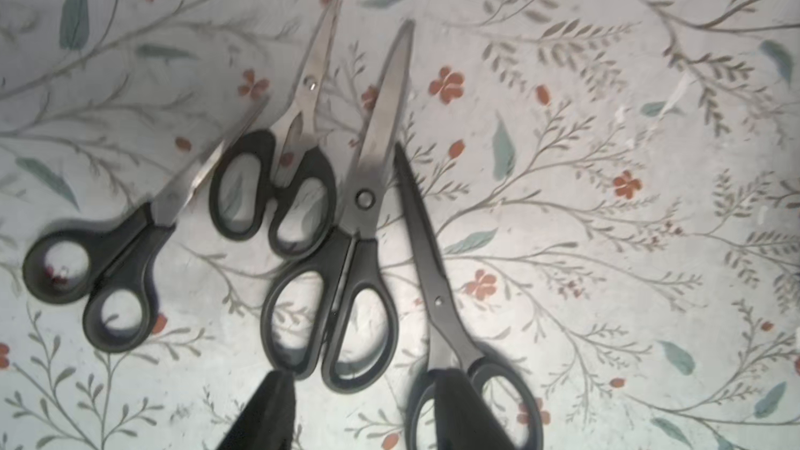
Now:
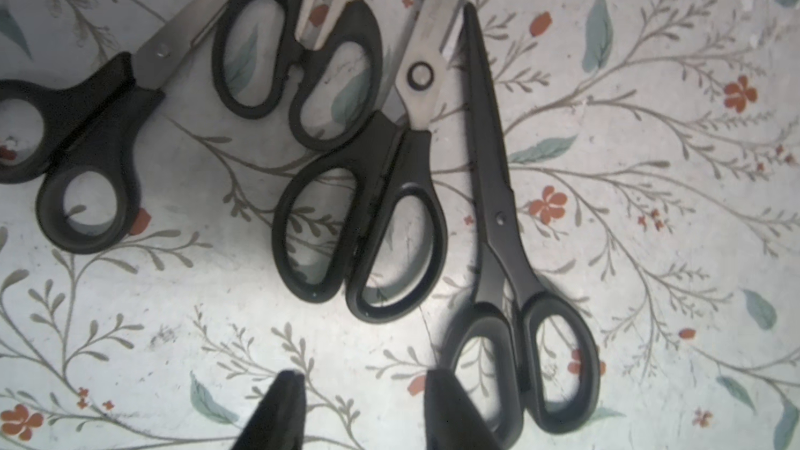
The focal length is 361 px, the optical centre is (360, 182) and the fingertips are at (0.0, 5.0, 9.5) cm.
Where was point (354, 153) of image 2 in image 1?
[319, 260]
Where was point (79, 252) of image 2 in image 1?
[113, 352]
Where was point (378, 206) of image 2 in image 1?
[342, 298]
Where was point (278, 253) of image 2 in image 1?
[266, 340]
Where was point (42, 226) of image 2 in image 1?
[86, 333]
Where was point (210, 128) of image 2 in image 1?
[210, 249]
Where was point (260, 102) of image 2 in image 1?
[246, 228]
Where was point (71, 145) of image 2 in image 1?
[108, 272]
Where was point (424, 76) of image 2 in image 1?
[368, 199]
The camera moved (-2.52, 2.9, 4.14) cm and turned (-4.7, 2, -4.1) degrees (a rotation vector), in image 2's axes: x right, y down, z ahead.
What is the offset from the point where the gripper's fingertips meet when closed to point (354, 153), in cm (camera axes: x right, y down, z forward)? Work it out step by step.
In image 1: (319, 260)
Lens distortion: small, but non-square pixels can throw off triangulation
Depth ≈ 13.2 cm
Right of the camera = (x − centre x) × depth ÷ focal length = (354 − 360) × 13.2 ÷ 361 = -0.2 cm
Down from the camera = (y − centre y) × depth ÷ focal length = (153 − 182) × 13.2 ÷ 361 = -1.1 cm
Offset = (right, down, depth) − fingertips = (-0.2, -1.1, 13.2) − (0.0, 5.0, 9.5) = (-0.2, -6.1, 3.7) cm
Between the fingers? no
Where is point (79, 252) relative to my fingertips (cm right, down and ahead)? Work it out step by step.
In image 1: (113, 352)
Lens distortion: small, but non-square pixels can throw off triangulation
Depth ≈ 13.2 cm
Right of the camera ≈ -10.3 cm
Down from the camera ≈ 2.4 cm
Offset = (right, down, depth) − fingertips = (-10.3, 2.4, 13.2) − (0.0, 5.0, 9.5) = (-10.3, -2.6, 3.7) cm
Between the fingers? no
